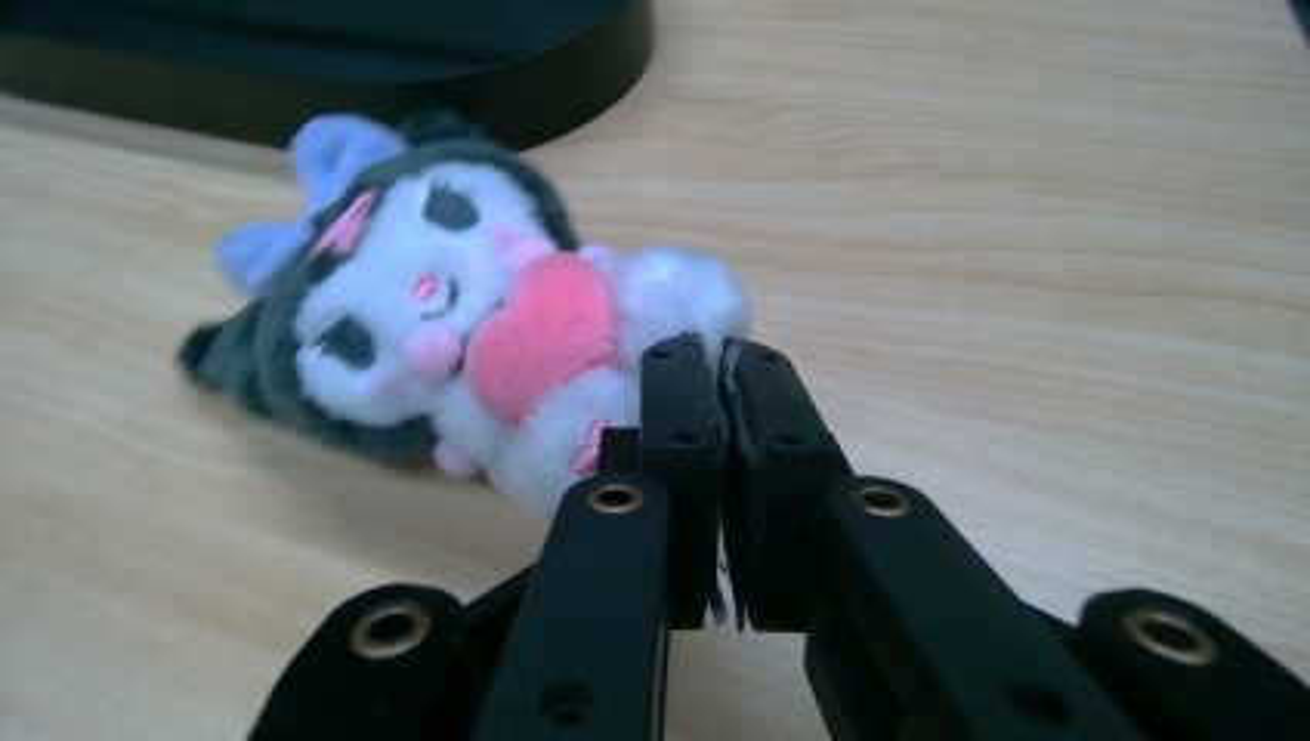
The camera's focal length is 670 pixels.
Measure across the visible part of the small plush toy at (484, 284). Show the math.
True span ≈ 7.1 cm
Opposite edges: (390, 460), (542, 177)
Span in the image = √((542 - 390)² + (460 - 177)²) = 321 px
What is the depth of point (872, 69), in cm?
23.9
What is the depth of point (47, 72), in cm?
23.2
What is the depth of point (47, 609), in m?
0.134
